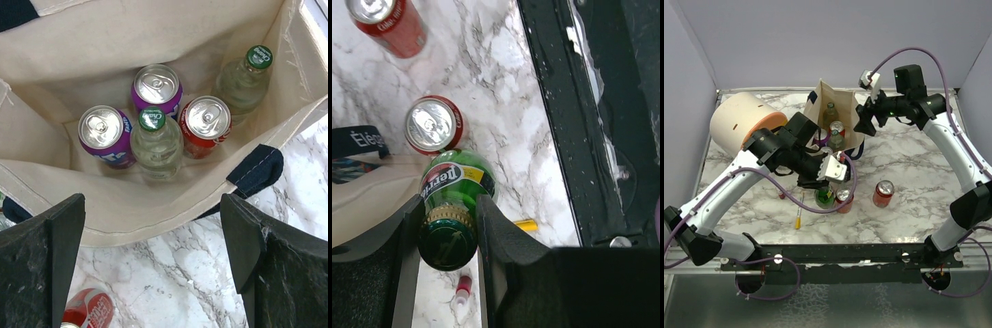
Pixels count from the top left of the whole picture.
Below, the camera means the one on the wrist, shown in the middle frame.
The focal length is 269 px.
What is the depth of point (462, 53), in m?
0.38
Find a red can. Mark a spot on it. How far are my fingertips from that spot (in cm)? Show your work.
Where the fingertips would meet: pixel (450, 200), depth ≈ 14.9 cm
Red can: pixel (434, 124), depth ≈ 27.4 cm
Forward = object depth − fingertip depth = 27.4 − 14.9 = 12.5 cm
Right of the fingertips ≈ -2.2 cm
Down from the fingertips ≈ -6.2 cm
Total distance = √(forward² + right² + down²) = √(12.5² + (-2.2)² + (-6.2)²) = 14.1 cm
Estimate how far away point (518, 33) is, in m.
0.36
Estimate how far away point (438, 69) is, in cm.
38.1
